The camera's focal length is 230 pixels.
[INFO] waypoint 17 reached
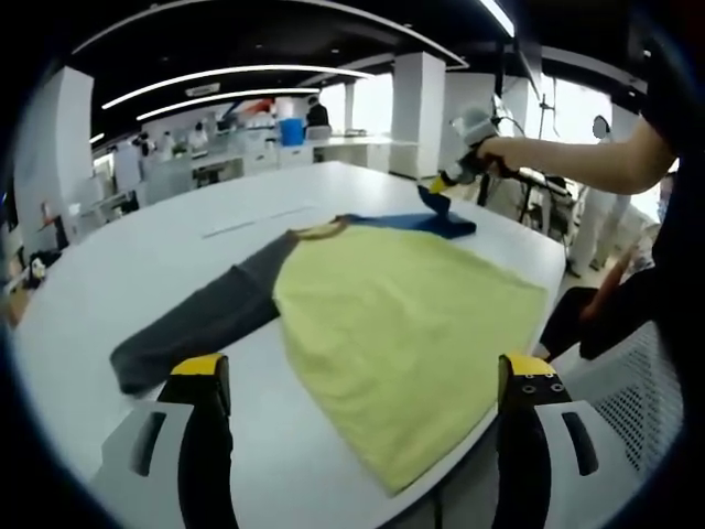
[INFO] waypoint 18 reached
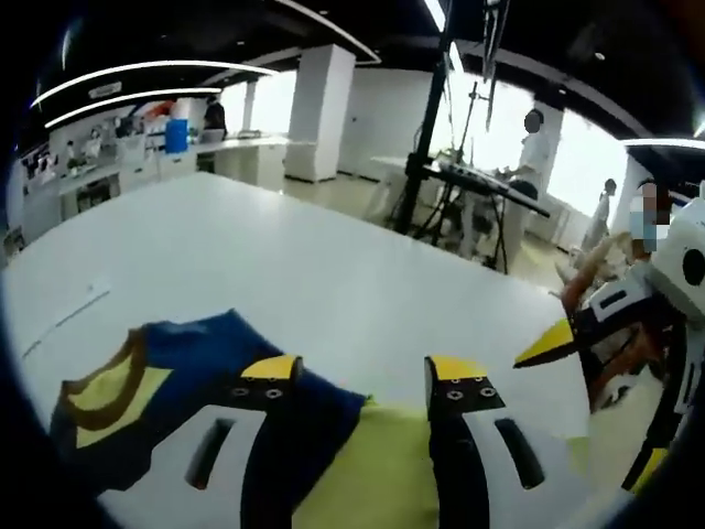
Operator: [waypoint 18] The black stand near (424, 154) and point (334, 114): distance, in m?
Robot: 4.07
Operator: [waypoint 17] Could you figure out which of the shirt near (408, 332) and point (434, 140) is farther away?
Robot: point (434, 140)
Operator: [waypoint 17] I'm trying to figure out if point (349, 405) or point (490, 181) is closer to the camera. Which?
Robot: point (349, 405)
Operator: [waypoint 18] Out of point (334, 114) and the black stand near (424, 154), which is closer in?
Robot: black stand near (424, 154)
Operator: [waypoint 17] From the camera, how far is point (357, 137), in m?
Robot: 4.11
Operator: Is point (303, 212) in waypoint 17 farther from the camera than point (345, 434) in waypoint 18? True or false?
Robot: true
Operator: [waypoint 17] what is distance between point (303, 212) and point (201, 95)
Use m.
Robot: 6.83
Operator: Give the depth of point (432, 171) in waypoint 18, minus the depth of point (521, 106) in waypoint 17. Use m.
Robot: -2.53
